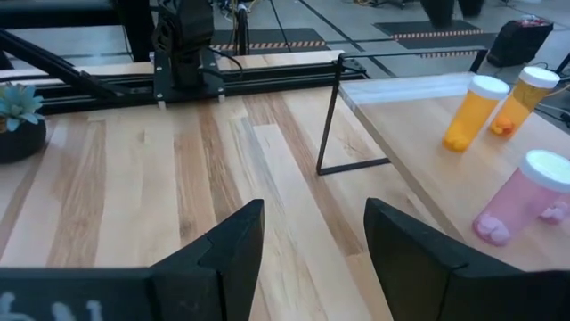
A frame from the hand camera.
* **tool-frame move to the small orange medicine bottle at <490, 89>:** 14 cm right; 3 cm up; 13 cm forward
* **the pink bottle at <537, 184> sideways correction:** 12 cm right
* **tool tip to the pink bottle at <537, 184> along axis:** 4 cm
